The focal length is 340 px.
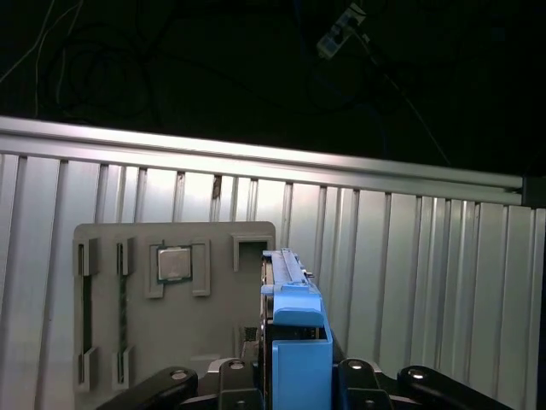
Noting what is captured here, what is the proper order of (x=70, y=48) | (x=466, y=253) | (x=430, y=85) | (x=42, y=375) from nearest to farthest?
1. (x=42, y=375)
2. (x=466, y=253)
3. (x=70, y=48)
4. (x=430, y=85)

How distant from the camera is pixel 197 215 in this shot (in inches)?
14.37

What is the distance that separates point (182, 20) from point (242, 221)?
1.08 m

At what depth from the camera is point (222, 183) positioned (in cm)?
37.0

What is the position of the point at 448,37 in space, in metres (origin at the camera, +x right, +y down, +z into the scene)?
(0.676, -0.664, 1.287)

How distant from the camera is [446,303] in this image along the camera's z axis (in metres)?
0.40

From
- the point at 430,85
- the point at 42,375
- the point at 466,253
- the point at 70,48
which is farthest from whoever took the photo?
the point at 430,85

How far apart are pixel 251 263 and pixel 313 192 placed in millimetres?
106

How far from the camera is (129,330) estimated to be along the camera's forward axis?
0.34 meters

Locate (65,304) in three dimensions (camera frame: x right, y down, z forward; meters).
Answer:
(-0.214, 0.097, 0.344)

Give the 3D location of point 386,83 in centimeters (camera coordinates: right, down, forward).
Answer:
(42.6, -47.6, 126.5)

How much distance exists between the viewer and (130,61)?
3.760 feet

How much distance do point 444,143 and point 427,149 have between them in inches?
3.02

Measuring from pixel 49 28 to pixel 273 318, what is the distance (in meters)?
1.41

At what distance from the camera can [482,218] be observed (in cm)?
41.4

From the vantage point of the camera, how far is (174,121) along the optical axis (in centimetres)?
116.0

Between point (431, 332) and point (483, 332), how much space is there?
0.228 feet

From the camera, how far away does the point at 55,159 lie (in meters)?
0.35

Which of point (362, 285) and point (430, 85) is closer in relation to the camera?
point (362, 285)

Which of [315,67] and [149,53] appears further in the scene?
[315,67]

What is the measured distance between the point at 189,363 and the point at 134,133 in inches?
9.78

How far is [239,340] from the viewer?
1.163 feet

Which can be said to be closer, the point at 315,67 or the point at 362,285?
the point at 362,285
